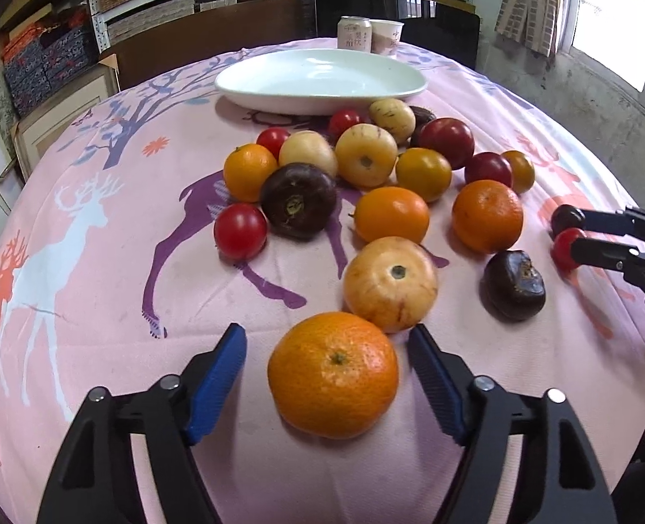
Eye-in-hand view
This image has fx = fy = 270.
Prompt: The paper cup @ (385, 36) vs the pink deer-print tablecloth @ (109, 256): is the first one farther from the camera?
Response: yes

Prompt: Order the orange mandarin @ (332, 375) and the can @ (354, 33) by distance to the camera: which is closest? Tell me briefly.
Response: The orange mandarin is nearer.

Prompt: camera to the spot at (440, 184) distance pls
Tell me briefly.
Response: Estimated at 155 mm.

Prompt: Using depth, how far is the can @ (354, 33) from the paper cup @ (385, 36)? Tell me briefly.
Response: My estimate is 68 mm.

